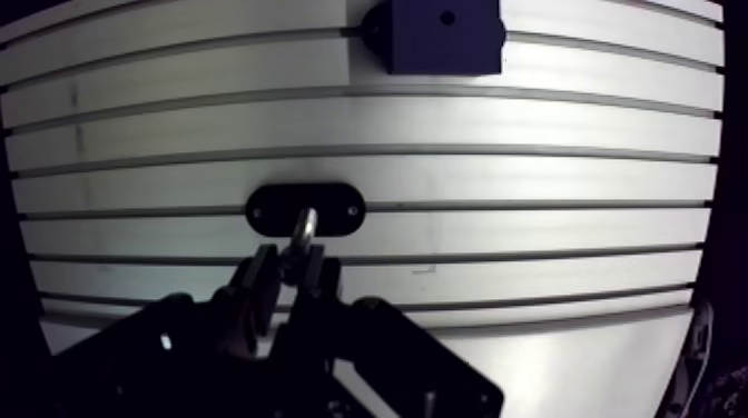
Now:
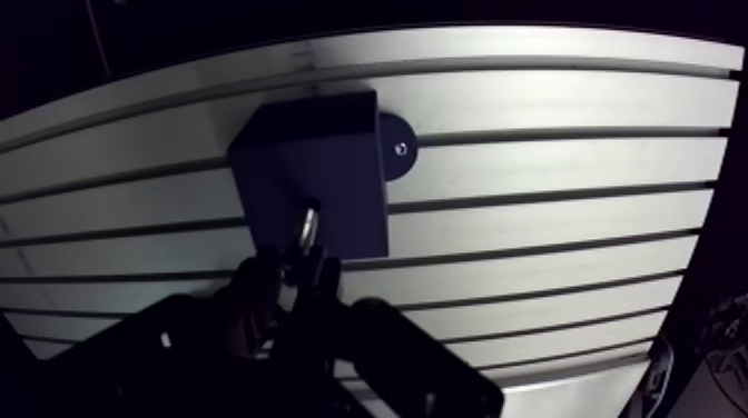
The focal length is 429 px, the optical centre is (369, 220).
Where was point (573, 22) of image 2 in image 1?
out of view
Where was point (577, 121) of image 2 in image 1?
[613, 38]
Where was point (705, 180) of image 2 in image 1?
[713, 113]
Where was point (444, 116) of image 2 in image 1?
[522, 18]
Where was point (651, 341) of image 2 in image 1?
[690, 291]
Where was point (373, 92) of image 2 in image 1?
out of view
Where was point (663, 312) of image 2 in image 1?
[698, 255]
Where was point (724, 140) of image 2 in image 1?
[721, 76]
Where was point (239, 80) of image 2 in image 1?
out of view
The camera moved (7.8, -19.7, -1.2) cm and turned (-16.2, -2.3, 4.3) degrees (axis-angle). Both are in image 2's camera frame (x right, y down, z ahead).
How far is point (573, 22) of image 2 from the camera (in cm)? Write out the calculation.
Match in image 1: out of view, so can't triangulate
Estimated depth ≈ 22.8 cm
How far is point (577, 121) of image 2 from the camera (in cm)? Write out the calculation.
Match in image 1: (613, 38)
Lens distortion: too large to triangulate
Estimated depth ≈ 25.9 cm
